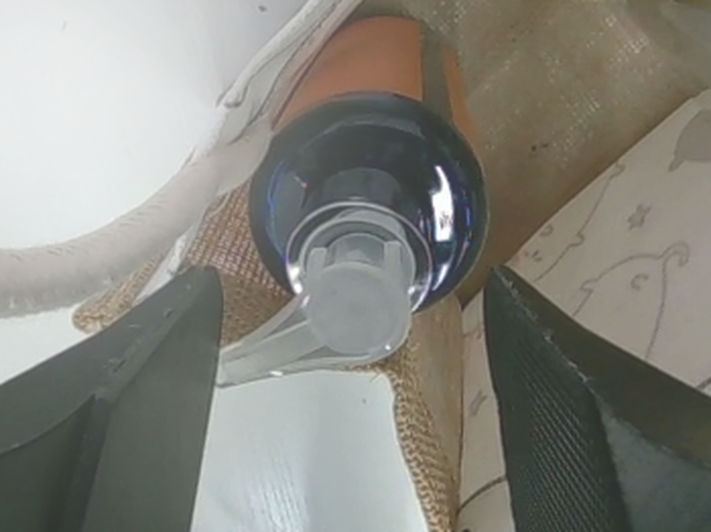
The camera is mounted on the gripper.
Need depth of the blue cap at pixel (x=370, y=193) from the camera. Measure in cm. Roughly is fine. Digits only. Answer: 15
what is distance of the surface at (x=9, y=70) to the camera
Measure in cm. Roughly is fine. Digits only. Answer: 32
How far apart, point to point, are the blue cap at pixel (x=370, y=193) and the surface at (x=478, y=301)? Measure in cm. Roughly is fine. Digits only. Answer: 17
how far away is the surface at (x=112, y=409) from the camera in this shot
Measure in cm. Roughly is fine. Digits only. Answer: 9
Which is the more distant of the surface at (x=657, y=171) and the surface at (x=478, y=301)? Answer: surface at (x=478, y=301)
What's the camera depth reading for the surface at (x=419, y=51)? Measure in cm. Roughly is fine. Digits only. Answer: 22
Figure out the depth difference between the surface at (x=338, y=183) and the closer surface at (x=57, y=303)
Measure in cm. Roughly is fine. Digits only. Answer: 5
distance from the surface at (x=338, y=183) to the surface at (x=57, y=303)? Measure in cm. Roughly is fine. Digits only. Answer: 6
